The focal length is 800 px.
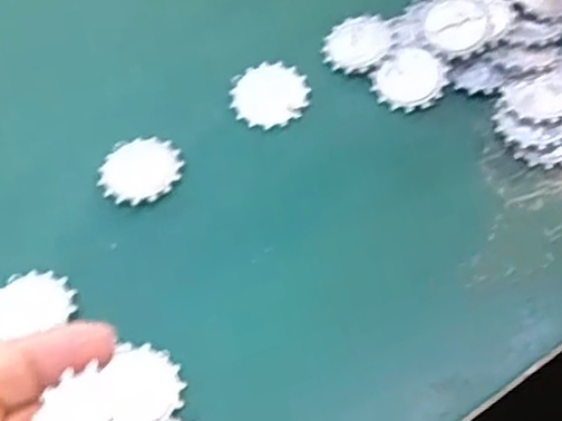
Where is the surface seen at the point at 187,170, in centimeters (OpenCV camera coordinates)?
(-3.9, -1.7, 34.1)

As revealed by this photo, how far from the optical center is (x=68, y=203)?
0.337 m

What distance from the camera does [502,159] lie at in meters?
0.338

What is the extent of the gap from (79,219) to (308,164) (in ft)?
0.323

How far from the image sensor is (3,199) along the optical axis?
0.342m

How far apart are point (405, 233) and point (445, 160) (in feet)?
0.132

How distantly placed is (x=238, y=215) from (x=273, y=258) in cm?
2.5

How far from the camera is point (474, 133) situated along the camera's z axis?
1.137ft

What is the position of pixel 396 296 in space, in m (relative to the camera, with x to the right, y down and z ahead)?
(0.046, 0.034, 0.311)

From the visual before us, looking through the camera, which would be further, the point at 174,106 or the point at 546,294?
the point at 174,106

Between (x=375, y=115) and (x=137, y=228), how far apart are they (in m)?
0.115

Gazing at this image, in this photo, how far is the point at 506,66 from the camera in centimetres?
35.1

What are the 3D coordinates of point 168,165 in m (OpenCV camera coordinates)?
(-0.047, -0.019, 0.342)

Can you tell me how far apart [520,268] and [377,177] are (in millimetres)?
71

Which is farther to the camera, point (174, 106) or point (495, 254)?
point (174, 106)

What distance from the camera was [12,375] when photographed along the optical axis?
0.211 m

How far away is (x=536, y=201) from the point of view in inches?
12.90

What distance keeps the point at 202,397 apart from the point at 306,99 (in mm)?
141

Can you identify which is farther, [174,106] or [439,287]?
[174,106]

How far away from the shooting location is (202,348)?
30.3 cm

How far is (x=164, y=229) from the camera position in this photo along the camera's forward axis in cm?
33.0
